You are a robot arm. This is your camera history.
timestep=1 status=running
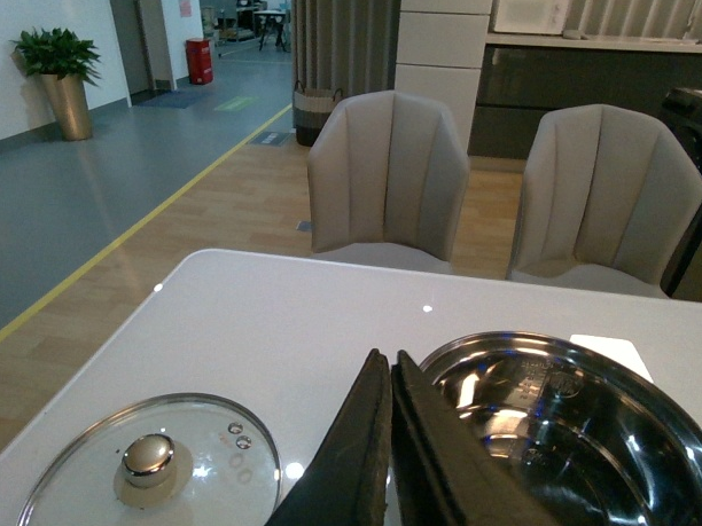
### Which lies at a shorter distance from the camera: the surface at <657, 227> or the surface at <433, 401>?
the surface at <433, 401>

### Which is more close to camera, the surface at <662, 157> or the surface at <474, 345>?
the surface at <474, 345>

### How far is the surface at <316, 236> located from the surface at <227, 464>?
105.6 cm

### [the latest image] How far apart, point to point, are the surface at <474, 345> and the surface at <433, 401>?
37.5 cm

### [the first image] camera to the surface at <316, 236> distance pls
148.9 cm

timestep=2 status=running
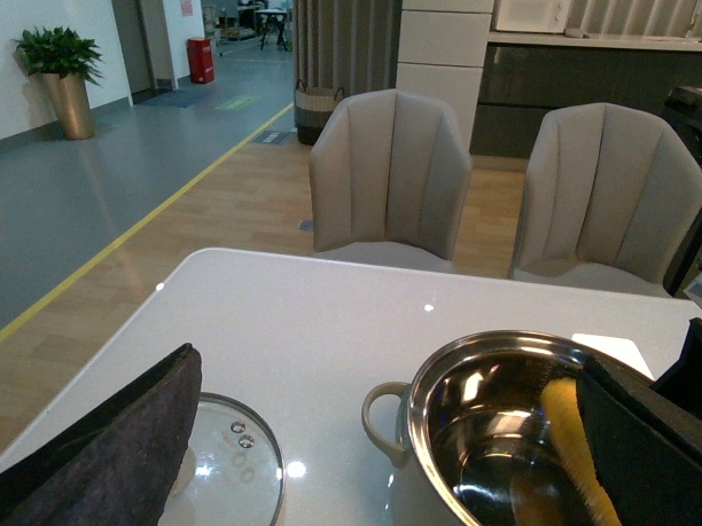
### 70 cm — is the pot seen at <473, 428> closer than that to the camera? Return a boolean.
true

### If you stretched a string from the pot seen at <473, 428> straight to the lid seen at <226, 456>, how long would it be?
26.0 cm

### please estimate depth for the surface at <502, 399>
45.3 cm

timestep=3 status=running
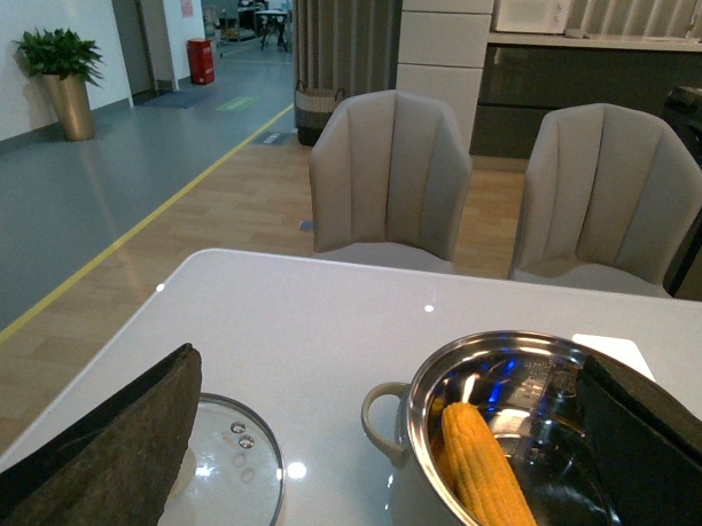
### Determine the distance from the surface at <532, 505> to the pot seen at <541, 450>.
5.3 cm

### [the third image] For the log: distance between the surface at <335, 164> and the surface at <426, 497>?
117.8 cm

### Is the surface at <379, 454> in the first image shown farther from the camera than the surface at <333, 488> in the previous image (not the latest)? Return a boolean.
false

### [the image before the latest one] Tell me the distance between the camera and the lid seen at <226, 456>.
48.5 cm

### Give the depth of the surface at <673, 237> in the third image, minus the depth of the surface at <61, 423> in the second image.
74.6 cm

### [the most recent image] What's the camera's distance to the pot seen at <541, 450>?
45.0 cm

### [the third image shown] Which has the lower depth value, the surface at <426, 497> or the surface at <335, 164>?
the surface at <426, 497>

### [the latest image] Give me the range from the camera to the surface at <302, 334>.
67.8 cm

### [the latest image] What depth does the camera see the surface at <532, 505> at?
42.2 cm

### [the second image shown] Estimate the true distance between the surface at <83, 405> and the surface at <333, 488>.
32.2 cm

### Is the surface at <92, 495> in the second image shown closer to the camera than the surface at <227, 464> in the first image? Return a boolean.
true

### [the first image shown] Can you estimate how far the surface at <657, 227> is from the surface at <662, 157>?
19.5 cm

